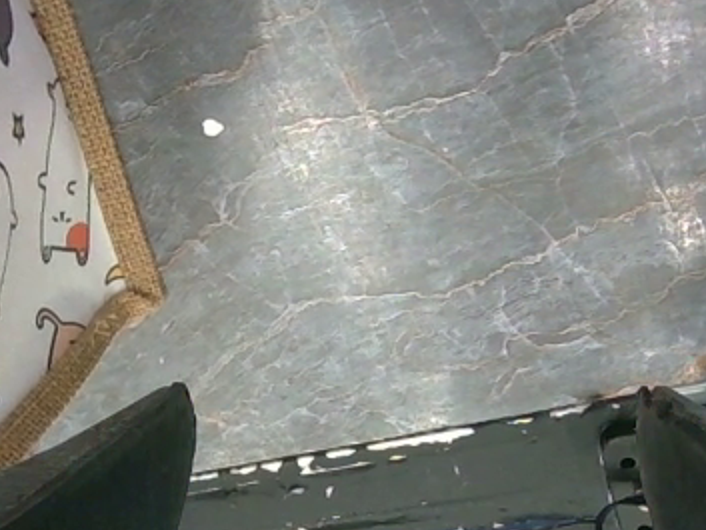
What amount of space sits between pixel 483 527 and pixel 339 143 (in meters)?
0.191

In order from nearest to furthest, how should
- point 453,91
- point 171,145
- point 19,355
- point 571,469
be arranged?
point 19,355 < point 453,91 < point 171,145 < point 571,469

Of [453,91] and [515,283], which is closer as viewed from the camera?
[453,91]

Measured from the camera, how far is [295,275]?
308 millimetres

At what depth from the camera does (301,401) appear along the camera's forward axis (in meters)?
0.338

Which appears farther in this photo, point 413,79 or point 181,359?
point 181,359

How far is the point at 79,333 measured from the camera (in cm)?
28.4

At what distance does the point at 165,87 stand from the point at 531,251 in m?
0.142

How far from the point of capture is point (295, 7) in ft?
0.856

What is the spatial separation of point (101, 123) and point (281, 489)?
0.594 ft

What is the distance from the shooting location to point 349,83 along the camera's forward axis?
0.269 meters

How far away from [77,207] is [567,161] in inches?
6.75

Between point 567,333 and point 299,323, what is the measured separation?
107 mm

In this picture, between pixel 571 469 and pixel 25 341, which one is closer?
pixel 25 341

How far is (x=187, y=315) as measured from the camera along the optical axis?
1.073 ft

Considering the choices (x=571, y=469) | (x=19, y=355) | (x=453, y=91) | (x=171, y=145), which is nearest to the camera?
(x=19, y=355)

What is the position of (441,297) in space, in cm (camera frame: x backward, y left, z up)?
(-30.1, -3.4, -1.3)

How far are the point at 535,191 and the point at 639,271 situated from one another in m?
0.050

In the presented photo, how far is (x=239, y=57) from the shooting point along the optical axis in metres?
0.272

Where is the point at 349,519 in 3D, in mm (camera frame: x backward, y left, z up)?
(-366, 2, -121)

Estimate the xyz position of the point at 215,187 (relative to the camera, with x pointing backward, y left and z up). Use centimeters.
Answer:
(-29.7, 5.0, 2.8)

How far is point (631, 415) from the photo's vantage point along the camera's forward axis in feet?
1.018

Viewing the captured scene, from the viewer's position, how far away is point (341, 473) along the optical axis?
0.354 metres
